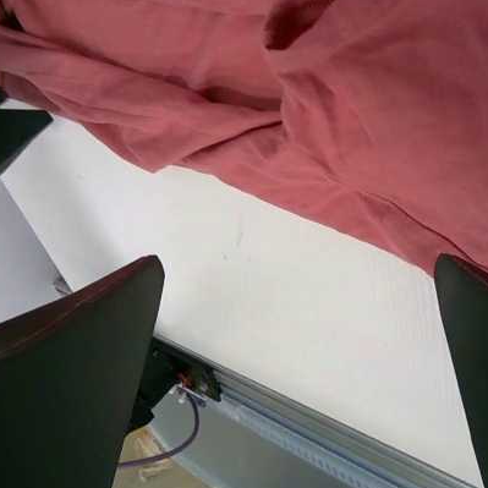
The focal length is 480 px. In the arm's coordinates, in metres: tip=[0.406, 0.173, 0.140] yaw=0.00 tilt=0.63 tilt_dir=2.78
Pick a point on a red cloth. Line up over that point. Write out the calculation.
Red cloth: pixel (437, 81)
Spot straight below the gripper: (428, 121)
Offset right in the image ≈ -0.001 m
Offset up in the image ≈ 0.018 m
Image right, in the arm's axes = (cos(yaw), sin(yaw)) = (cos(0.00), sin(0.00)) = (1.000, 0.000)
Image up, in the arm's axes = (-sin(yaw), cos(yaw)) = (0.000, 1.000)
Move = offset right × image right + offset up × image up = -0.001 × (1.000, 0.000) + 0.018 × (0.000, 1.000) = (-0.001, 0.018) m
New position = tip + move = (0.406, 0.173) + (-0.001, 0.018) = (0.405, 0.191) m
Length of the move = √((-0.001)² + 0.018²) = 0.018 m
Already lined up (within 0.02 m)? 0.018 < 0.02, so yes
